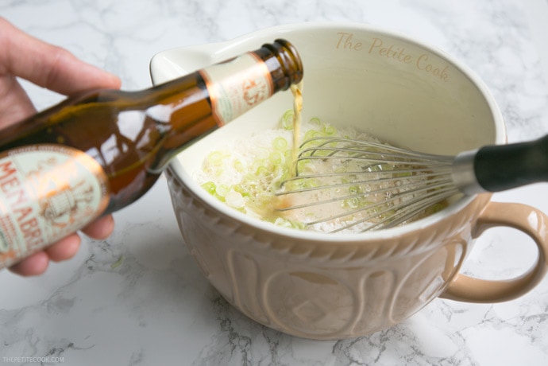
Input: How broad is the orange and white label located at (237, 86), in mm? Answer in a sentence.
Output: Measured across, the orange and white label located at (237, 86) comes to 40 mm.
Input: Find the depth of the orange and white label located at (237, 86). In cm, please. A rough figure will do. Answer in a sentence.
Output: The orange and white label located at (237, 86) lies at roughly 57 cm from the camera.
